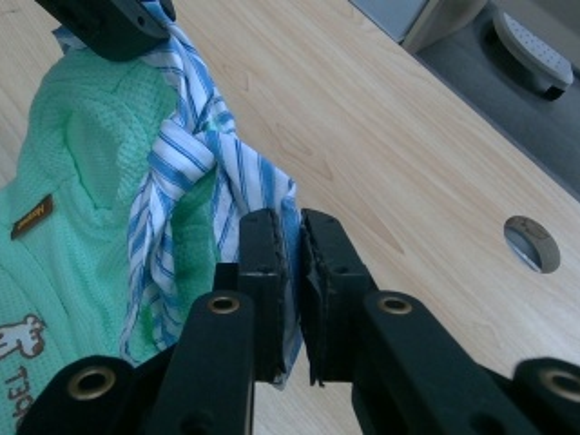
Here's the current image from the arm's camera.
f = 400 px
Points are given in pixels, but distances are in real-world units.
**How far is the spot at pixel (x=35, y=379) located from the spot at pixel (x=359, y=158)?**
250 millimetres

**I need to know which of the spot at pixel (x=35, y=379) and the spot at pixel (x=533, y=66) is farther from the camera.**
the spot at pixel (x=533, y=66)

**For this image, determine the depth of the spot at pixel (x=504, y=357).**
261 millimetres

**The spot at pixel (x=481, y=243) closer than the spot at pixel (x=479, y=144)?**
yes

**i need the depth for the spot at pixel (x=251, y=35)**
343 millimetres

